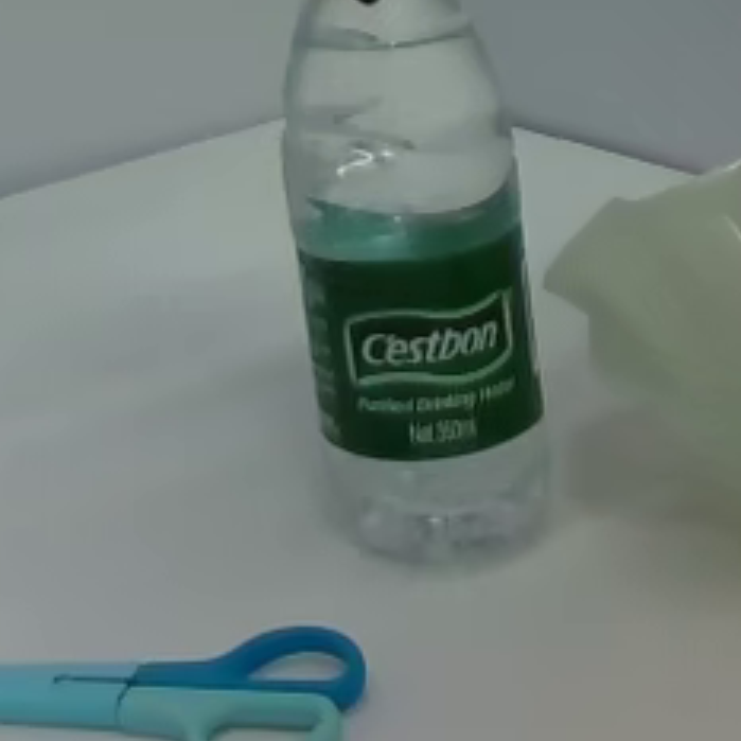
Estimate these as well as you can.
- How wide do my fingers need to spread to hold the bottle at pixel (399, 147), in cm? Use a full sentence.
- The width across the bottle at pixel (399, 147) works out to 5.6 centimeters.
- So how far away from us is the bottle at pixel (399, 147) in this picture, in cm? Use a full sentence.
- The camera sees the bottle at pixel (399, 147) at a depth of 46.9 centimeters.
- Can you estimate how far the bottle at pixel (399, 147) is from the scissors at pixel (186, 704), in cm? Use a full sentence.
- The distance separating the scissors at pixel (186, 704) and the bottle at pixel (399, 147) is roughly 13.9 centimeters.
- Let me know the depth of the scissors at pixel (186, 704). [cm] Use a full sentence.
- Seen from the camera, the scissors at pixel (186, 704) lies at a depth of 44.2 centimeters.
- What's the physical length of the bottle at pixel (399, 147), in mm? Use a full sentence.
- The real-world length of the bottle at pixel (399, 147) comes to approximately 144 millimeters.
